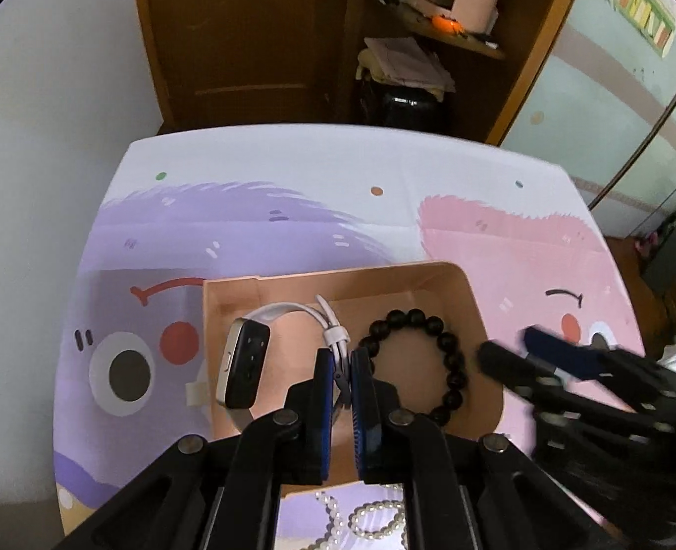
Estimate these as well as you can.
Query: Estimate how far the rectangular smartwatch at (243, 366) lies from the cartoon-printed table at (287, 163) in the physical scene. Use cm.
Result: Roughly 23 cm in a straight line.
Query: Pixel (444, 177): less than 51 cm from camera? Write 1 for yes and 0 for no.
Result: 1
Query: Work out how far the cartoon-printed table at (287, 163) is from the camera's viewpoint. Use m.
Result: Somewhere near 0.29 m.
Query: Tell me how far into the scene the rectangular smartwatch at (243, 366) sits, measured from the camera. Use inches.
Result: It's about 5 in away.
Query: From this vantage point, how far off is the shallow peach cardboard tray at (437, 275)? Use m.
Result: Looks like 0.22 m.
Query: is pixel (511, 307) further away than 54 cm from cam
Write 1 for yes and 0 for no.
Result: 0
